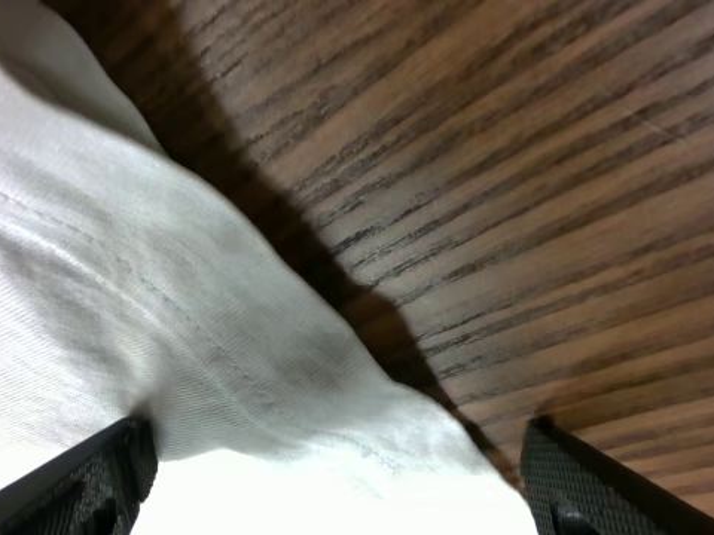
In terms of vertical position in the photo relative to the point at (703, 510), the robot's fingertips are further up.
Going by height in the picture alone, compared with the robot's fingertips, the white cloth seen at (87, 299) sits higher.
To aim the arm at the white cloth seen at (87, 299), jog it 40 mm left and 35 mm up.
